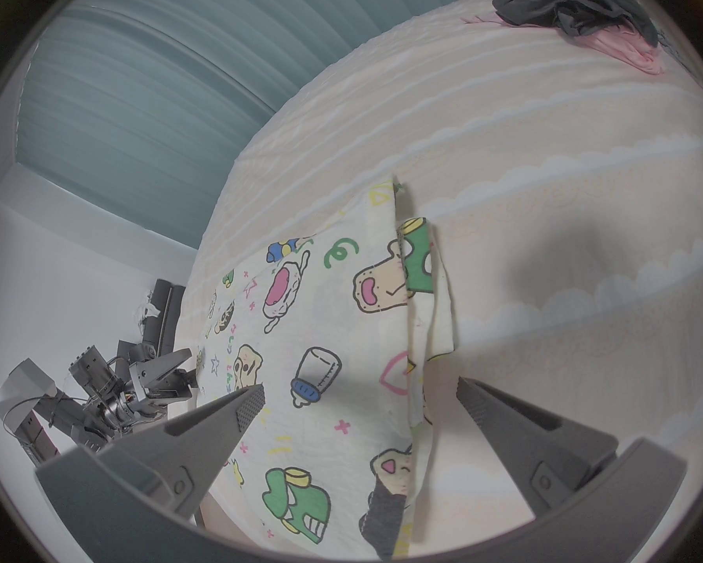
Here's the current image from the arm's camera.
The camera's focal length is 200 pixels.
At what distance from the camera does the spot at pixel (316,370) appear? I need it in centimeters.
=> ~10.1 cm
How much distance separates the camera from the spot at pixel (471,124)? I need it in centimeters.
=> ~12.5 cm
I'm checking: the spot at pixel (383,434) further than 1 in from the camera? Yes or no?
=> Yes
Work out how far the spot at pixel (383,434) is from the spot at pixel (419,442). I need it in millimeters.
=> ~25 mm
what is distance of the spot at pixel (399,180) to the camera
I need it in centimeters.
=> ~15.3 cm
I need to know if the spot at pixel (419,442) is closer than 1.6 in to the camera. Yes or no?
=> No
